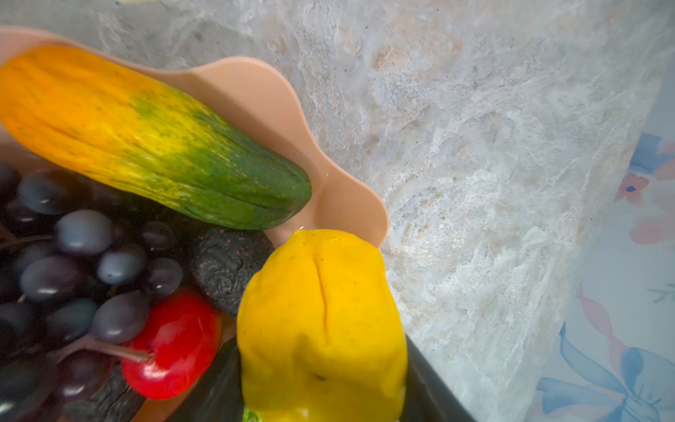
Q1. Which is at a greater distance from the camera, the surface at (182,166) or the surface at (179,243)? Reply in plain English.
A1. That would be the surface at (179,243).

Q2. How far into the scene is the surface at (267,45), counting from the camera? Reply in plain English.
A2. Approximately 0.172m.

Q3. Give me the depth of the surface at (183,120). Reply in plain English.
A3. Approximately 0.100m.

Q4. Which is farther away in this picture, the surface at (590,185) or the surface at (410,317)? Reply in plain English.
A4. The surface at (590,185) is the more distant one.

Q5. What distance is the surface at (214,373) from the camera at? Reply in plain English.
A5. 0.072m, roughly.

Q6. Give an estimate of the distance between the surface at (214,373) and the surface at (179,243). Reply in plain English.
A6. About 0.089m.

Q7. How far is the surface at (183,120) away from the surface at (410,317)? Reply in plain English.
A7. Roughly 0.270m in a straight line.

